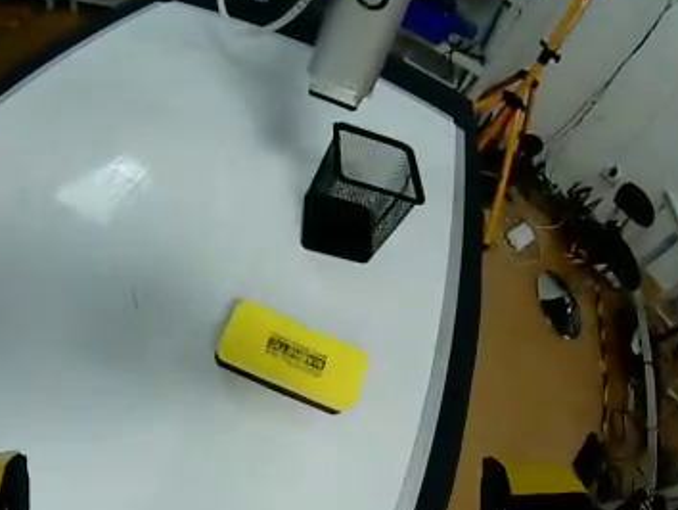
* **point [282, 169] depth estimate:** 42.6 centimetres.
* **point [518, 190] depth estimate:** 230.1 centimetres.
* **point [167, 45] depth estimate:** 50.2 centimetres.
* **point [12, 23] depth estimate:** 157.2 centimetres.
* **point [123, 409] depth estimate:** 23.5 centimetres.
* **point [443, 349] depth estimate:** 37.6 centimetres.
